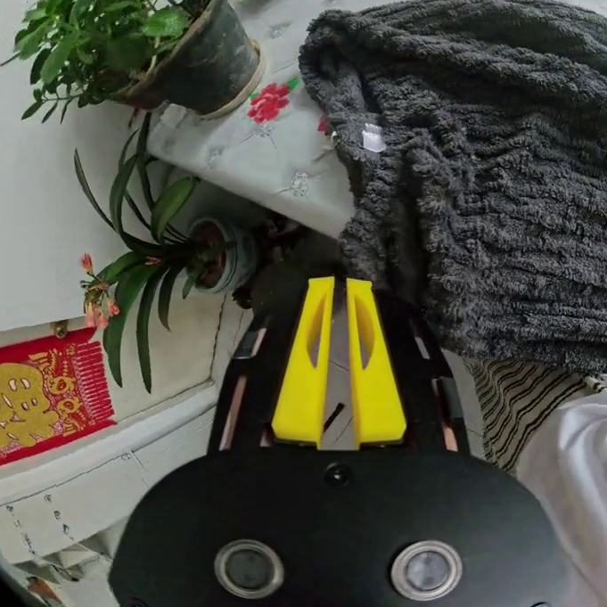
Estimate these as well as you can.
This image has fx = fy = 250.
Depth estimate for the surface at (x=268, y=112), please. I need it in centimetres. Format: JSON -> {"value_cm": 32.7}
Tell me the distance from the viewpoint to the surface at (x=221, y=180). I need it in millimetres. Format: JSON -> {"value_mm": 402}
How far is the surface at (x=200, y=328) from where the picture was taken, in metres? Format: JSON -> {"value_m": 1.529}
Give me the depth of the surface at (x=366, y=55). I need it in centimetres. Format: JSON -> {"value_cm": 21.3}
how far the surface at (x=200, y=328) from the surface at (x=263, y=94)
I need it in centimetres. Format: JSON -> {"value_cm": 141.8}
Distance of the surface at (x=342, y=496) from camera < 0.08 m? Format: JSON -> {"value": true}
